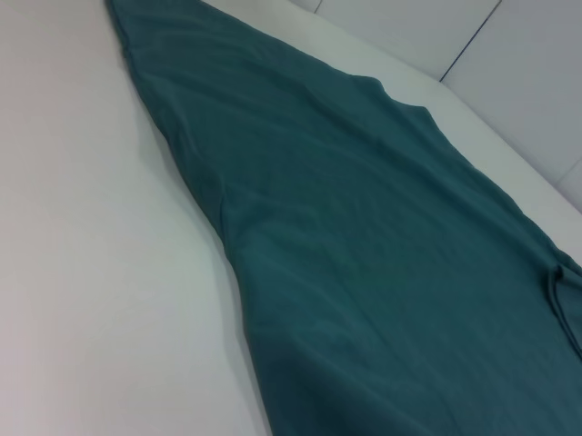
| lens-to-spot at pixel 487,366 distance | 0.361 m |
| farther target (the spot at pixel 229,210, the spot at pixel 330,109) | the spot at pixel 330,109 |
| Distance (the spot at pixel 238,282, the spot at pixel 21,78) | 0.177 m |
